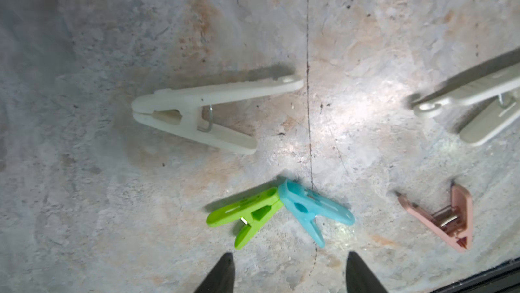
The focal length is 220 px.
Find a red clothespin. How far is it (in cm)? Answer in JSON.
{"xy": [451, 223], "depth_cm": 16.5}
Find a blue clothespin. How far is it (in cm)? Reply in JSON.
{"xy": [308, 205], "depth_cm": 13.6}
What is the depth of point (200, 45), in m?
0.103
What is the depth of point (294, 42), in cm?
10.6
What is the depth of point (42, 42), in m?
0.096
